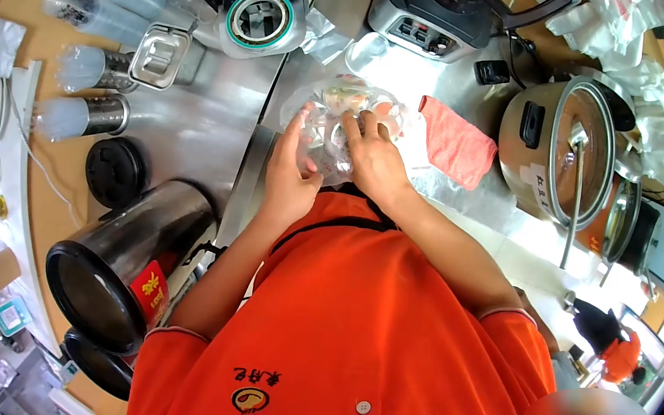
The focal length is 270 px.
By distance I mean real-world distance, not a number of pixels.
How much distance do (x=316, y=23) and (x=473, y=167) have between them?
546 mm

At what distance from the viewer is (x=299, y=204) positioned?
1.193ft

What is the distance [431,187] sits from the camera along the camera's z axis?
0.694 m

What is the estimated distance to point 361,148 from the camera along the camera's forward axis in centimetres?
40.8

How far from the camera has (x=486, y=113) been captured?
63.2 centimetres

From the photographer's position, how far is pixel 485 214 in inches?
28.66

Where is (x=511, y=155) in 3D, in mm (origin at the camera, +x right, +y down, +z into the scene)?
(460, -124, 569)

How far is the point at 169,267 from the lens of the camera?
44.1cm

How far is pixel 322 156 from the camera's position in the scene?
1.653 ft

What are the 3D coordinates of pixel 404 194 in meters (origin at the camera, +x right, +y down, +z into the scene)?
(0.108, -0.019, 0.395)

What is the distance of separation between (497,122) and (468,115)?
99 millimetres

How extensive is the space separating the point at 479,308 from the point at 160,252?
538mm

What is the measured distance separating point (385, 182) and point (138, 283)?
0.399m

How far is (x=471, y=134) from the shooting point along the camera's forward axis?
0.639 metres

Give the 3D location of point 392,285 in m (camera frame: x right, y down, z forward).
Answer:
(0.079, 0.099, 0.331)

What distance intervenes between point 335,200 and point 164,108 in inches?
25.38

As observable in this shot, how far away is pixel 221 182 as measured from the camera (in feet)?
2.131
